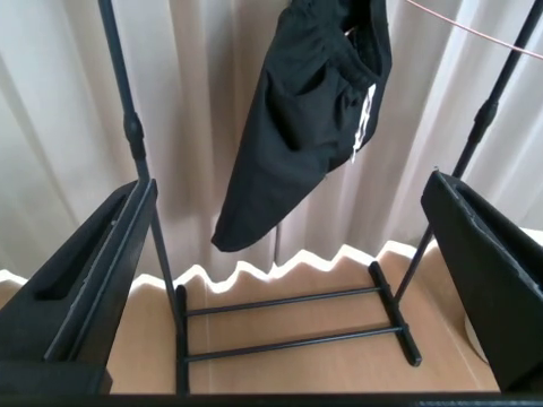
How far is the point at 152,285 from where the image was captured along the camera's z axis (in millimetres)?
1452

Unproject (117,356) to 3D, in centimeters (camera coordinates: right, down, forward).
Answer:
(-52.7, 52.2, 124.3)

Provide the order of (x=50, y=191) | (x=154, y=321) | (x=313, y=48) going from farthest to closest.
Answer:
(x=154, y=321), (x=50, y=191), (x=313, y=48)

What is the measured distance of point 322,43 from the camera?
563 millimetres

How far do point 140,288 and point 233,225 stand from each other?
92.3cm

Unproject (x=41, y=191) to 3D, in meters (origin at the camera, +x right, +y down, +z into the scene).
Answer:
(-0.683, -0.035, 1.075)

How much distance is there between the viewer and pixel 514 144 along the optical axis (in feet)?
4.082

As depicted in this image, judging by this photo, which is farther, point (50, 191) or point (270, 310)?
point (270, 310)

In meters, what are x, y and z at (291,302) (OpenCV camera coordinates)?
(0.072, 0.375, 1.409)

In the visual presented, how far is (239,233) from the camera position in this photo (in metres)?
0.703

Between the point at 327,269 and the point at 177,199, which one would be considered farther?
the point at 327,269

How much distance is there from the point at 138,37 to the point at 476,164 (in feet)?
3.738

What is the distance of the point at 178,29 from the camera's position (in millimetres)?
820

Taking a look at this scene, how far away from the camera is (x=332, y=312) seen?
139.4 centimetres

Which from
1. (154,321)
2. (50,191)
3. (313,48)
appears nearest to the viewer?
(313,48)

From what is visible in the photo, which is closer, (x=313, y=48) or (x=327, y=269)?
(x=313, y=48)

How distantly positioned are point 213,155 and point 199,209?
22.3 centimetres

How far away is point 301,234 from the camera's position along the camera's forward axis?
1407 millimetres

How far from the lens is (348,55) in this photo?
23.64 inches

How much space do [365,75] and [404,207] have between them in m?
0.832

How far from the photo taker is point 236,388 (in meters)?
1.181

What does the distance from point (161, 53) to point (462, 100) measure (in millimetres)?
851

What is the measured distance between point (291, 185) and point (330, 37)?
0.891 ft
